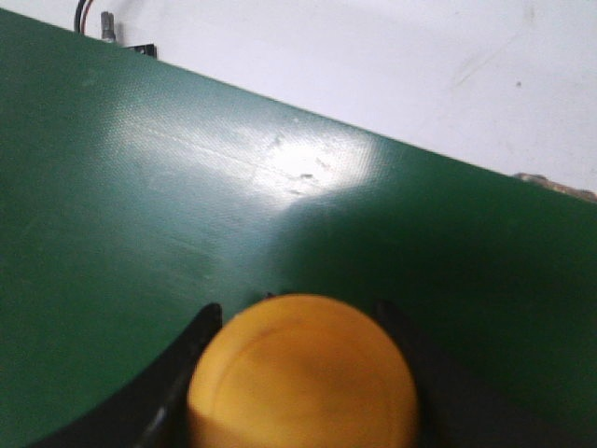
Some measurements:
estimated depth of the green belt at (187, 206): 6.1 inches
distance from pixel (31, 194) to the green belt at (187, 206): 2.2 inches
nearer to lens (the yellow button at (303, 374) / pixel (524, 198)): The yellow button at (303, 374)
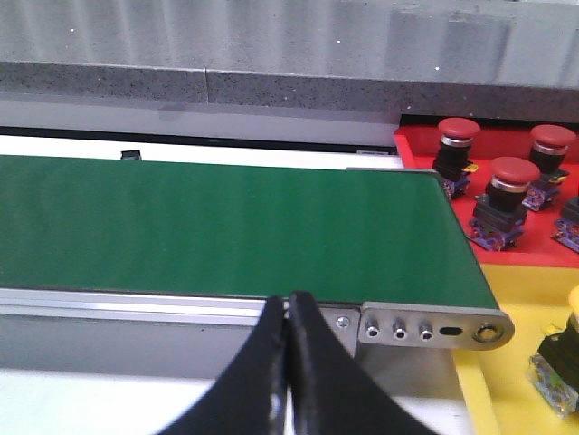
estimated depth of the red tray at (425, 149): 20.7 inches
distance from the red tray at (425, 149) to the yellow button at (563, 363): 12.4 inches
nearer to lens (pixel (175, 86) / pixel (352, 364)): Pixel (352, 364)
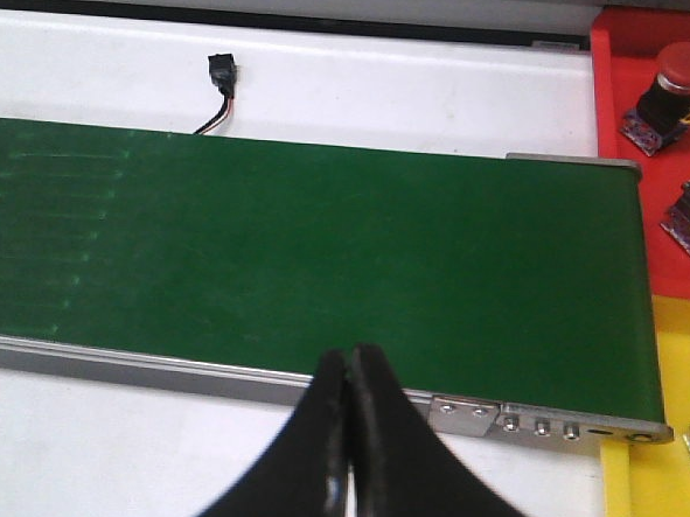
estimated depth of the white table at (387, 86): 18.6 inches
distance from the white table at (387, 86) to pixel (71, 510): 14.5 inches
nearer to lens (pixel (183, 106) / pixel (325, 488)): Pixel (325, 488)
